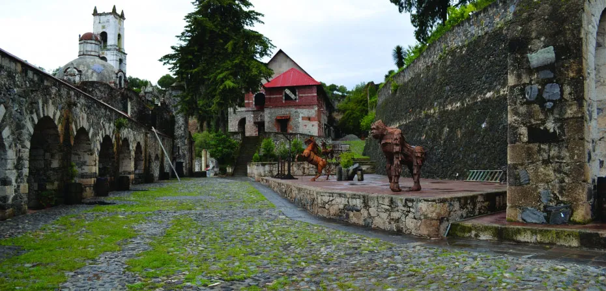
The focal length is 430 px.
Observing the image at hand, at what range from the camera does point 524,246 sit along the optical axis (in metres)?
5.04

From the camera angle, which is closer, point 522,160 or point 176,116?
point 522,160

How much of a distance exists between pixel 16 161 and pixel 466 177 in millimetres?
12273

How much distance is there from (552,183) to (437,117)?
1217 cm

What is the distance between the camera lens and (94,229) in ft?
22.8

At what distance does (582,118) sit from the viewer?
17.4 ft

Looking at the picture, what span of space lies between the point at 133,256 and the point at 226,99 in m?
29.8

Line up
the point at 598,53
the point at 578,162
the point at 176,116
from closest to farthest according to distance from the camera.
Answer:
the point at 578,162 → the point at 598,53 → the point at 176,116

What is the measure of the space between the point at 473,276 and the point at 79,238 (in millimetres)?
5249

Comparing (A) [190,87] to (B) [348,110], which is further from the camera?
(B) [348,110]

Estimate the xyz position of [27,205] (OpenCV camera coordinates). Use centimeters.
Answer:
(-601, 131, 931)

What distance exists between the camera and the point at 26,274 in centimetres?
407

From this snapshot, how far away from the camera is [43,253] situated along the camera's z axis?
5.02 metres

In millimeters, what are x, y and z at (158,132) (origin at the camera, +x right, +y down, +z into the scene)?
(-9574, -839, 28250)

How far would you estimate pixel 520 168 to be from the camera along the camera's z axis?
5734 mm

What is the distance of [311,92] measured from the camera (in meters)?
44.1

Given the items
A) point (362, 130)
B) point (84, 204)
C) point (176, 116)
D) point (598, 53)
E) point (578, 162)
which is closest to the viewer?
point (578, 162)

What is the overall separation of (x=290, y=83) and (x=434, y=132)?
28.5 m

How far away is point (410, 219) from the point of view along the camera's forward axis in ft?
20.6

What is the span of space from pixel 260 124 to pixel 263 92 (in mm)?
3441

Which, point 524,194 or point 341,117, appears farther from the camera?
point 341,117

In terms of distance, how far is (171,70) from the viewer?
36.9m

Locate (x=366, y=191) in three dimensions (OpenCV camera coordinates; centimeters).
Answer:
(120, 87, 809)
